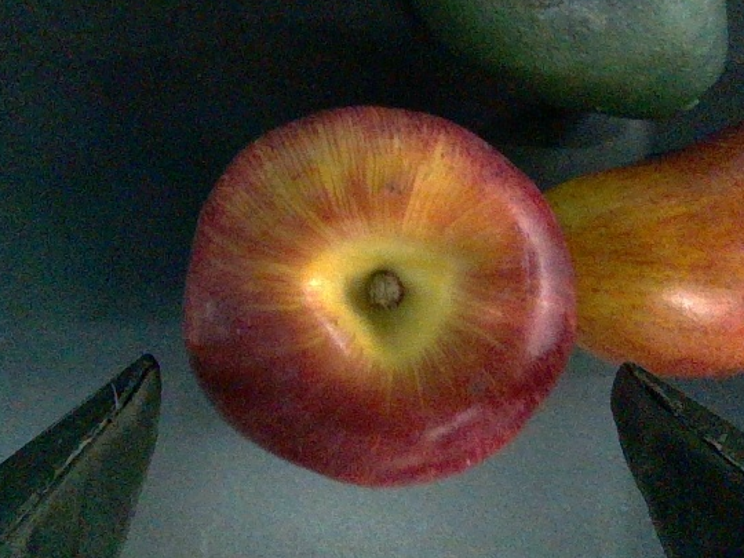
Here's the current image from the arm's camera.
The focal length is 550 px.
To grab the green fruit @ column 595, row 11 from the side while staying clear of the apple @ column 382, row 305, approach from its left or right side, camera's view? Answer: right
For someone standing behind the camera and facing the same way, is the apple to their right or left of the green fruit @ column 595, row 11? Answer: left
